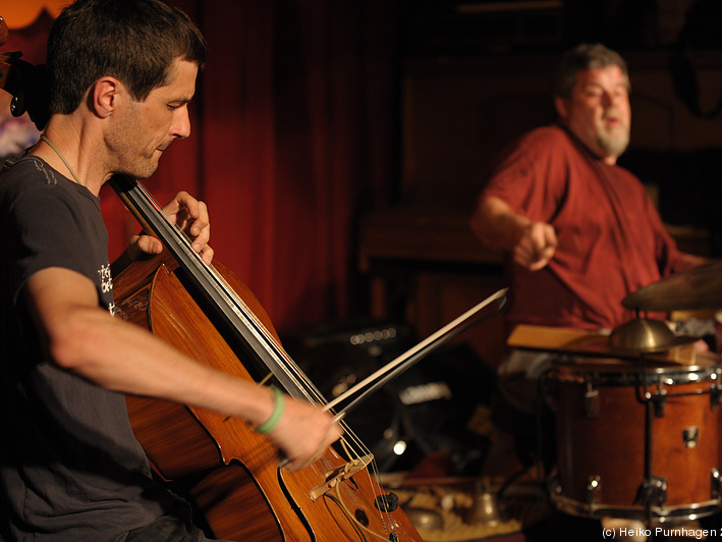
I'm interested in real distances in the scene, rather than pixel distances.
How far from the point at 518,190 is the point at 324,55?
180cm

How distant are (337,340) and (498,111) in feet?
5.73

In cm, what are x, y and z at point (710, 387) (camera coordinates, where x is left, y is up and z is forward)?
(-97, -32, 233)

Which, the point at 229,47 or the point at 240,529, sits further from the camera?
the point at 229,47

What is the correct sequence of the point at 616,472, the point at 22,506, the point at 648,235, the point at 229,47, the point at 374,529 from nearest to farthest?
1. the point at 22,506
2. the point at 374,529
3. the point at 616,472
4. the point at 648,235
5. the point at 229,47

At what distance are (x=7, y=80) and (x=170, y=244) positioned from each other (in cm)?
37

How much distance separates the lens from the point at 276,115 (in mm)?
3957

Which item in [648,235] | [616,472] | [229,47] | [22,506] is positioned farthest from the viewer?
[229,47]

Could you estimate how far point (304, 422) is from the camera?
3.62 feet

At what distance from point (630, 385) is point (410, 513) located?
916 millimetres

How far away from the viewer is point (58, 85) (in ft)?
4.06

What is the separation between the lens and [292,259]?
4097 millimetres

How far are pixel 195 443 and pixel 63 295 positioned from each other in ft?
1.44

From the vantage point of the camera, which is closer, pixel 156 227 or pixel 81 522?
pixel 81 522

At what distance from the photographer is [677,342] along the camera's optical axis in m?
2.30

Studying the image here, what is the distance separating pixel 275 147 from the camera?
13.1ft

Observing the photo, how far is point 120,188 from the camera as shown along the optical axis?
148cm

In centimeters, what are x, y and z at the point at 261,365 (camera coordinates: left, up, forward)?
(17, -16, 146)

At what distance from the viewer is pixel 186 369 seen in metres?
1.05

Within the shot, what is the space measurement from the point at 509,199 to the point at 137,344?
5.99 feet

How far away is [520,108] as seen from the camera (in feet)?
14.4

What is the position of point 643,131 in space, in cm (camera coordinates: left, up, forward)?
(-139, 69, 415)

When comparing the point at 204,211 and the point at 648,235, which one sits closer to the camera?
the point at 204,211
